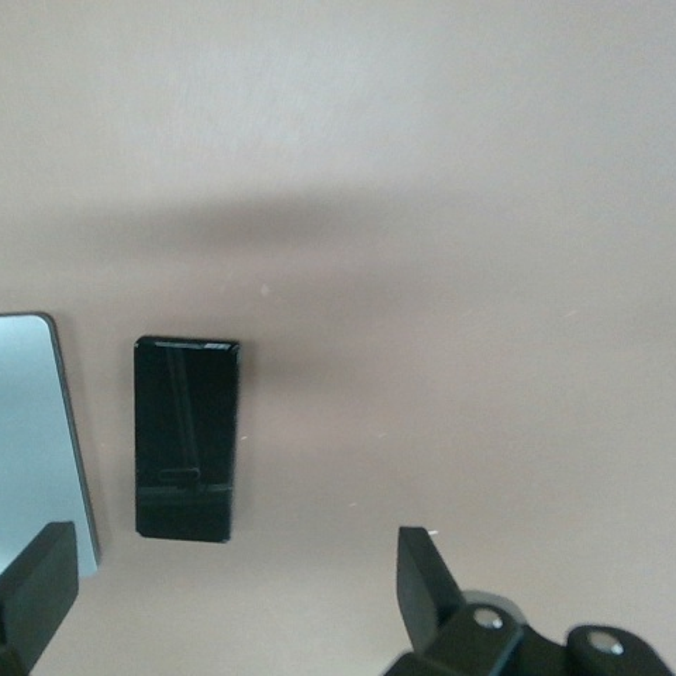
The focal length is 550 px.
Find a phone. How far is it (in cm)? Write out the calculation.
Pixel: (188, 438)
Endpoints: (136, 437), (236, 441)
Span in pixels = sqrt((236 - 136)**2 + (441 - 437)**2) = 100 px
Actual span ~ 7.1 cm
Distance from the camera = focal length * actual span / span in pixels = 550 * 7.1 / 100 = 39.0 cm
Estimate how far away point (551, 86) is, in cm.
32.6
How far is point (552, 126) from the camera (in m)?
0.333
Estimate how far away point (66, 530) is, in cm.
14.2
